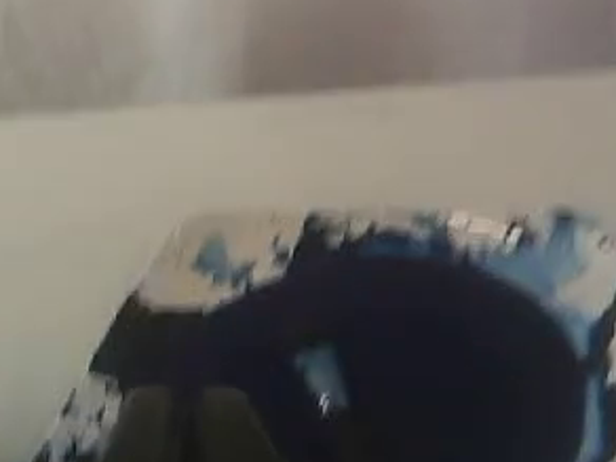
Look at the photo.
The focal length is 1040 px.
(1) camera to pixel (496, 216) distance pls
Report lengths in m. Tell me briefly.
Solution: Depth: 0.533 meters.
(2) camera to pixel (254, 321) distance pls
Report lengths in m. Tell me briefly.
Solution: Depth: 0.516 meters.
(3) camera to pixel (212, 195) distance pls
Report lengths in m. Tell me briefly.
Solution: Depth: 0.639 meters.
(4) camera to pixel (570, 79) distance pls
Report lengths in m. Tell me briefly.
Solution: Depth: 0.669 meters.
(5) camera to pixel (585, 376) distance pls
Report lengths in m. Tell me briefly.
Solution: Depth: 0.450 meters.
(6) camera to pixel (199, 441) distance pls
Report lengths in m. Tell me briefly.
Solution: Depth: 0.102 meters.
